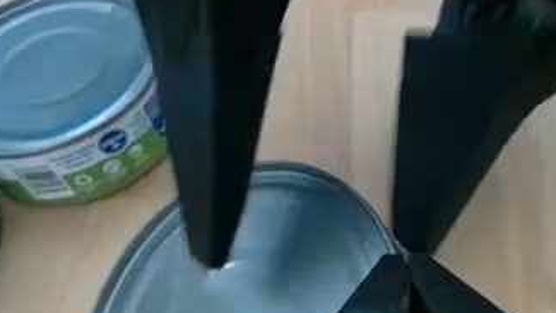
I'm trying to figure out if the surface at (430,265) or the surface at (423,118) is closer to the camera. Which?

surface at (430,265)

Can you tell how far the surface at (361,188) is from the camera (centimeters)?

19.1

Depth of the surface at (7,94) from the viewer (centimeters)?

20.3

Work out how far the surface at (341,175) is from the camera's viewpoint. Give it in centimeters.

19.6

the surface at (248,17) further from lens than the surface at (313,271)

nope

